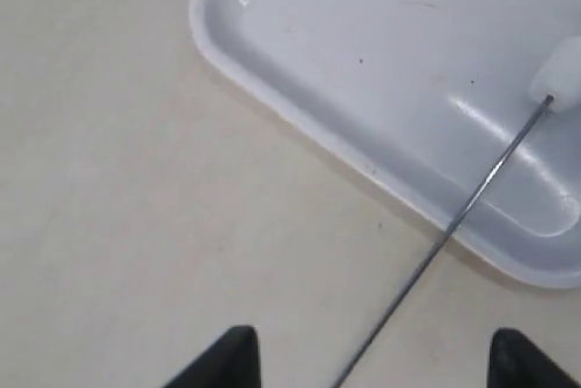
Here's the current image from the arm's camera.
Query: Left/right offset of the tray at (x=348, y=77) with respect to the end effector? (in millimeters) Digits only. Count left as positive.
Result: 10
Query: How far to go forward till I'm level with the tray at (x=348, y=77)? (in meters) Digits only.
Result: 0.132
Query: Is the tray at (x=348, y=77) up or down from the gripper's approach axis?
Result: up
